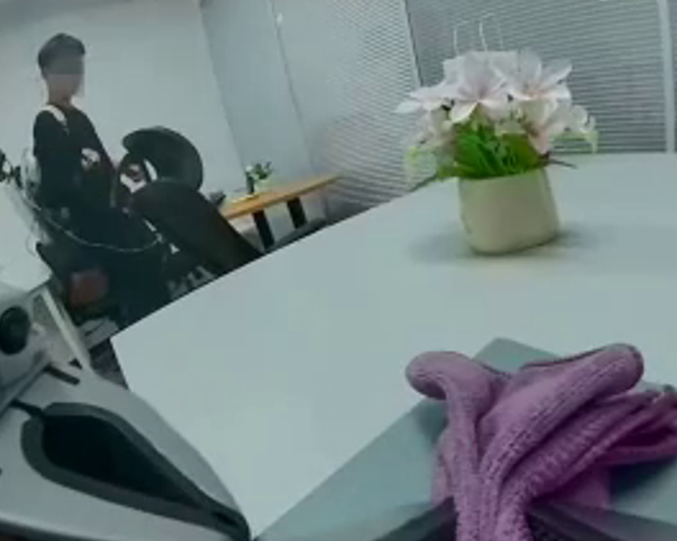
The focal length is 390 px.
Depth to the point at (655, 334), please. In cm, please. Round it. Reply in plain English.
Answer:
The camera sees the point at (655, 334) at a depth of 17 cm.
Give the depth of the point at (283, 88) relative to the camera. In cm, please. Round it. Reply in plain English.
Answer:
The camera sees the point at (283, 88) at a depth of 272 cm.
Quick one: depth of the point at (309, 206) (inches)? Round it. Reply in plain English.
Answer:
The estimated depth of the point at (309, 206) from the camera is 114 in.
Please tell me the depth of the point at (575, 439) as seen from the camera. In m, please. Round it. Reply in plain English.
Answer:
The estimated depth of the point at (575, 439) from the camera is 0.09 m.
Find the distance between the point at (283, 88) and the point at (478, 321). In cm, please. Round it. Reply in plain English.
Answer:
A string stretched from the point at (283, 88) to the point at (478, 321) would measure 281 cm.
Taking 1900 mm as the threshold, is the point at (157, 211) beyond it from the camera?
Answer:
No.
